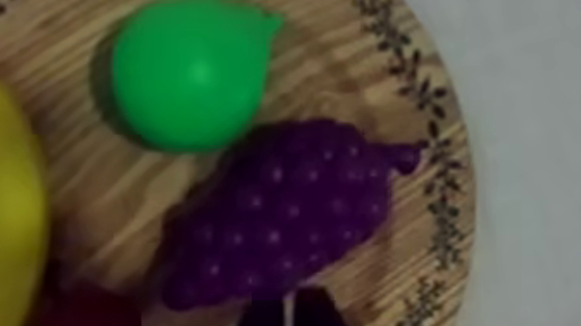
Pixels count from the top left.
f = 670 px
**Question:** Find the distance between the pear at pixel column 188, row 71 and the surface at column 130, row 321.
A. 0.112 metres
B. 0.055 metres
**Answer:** A.

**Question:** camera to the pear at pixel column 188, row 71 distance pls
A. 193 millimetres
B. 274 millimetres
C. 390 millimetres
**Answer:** B.

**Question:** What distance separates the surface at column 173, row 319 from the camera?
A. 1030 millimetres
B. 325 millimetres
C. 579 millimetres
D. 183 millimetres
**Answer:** B.

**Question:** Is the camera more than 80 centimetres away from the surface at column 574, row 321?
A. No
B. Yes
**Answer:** A.

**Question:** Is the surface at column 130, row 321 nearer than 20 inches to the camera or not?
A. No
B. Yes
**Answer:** B.

